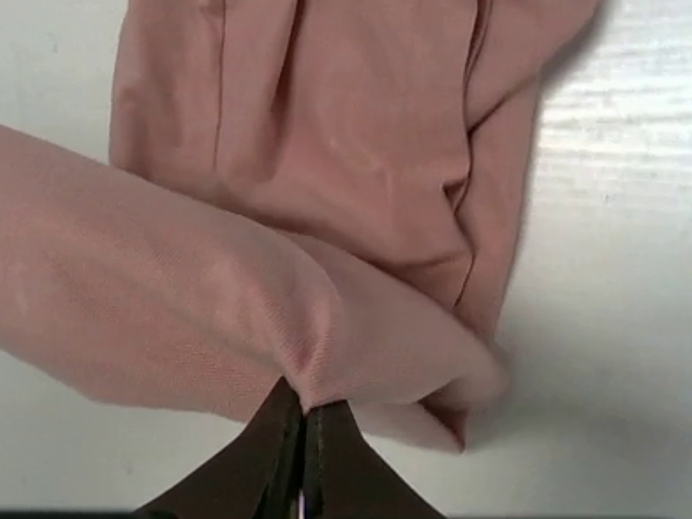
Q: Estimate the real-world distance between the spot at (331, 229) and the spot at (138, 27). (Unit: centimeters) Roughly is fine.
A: Just about 14 cm.
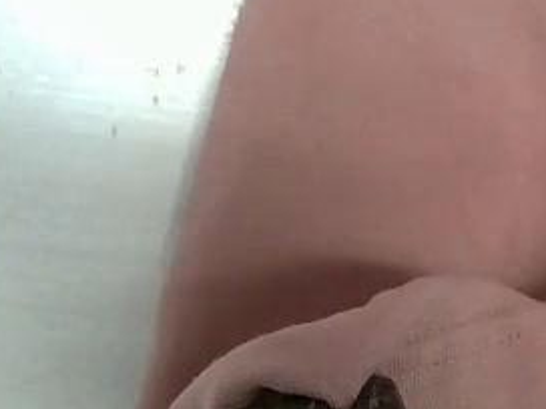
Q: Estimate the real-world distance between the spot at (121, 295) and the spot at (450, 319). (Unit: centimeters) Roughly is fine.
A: Just about 11 cm.
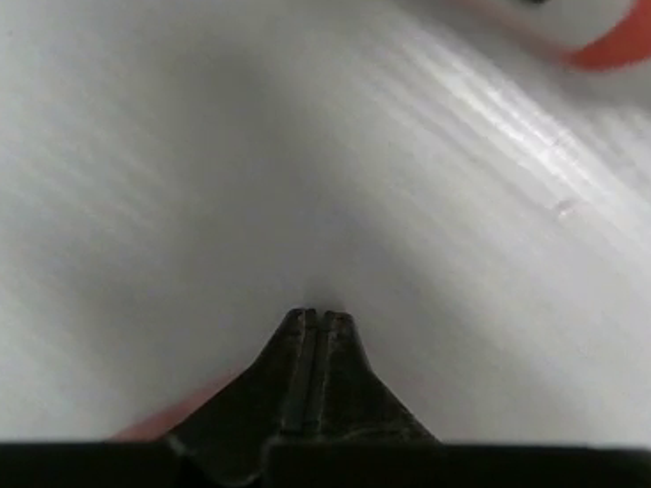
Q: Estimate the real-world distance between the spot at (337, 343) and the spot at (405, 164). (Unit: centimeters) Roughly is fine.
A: Just about 4 cm.
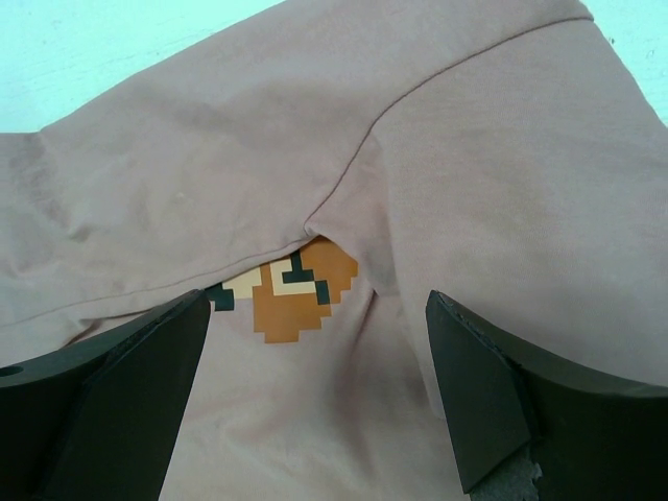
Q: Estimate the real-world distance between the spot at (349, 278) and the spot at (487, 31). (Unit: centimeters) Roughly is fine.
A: Just about 13 cm.
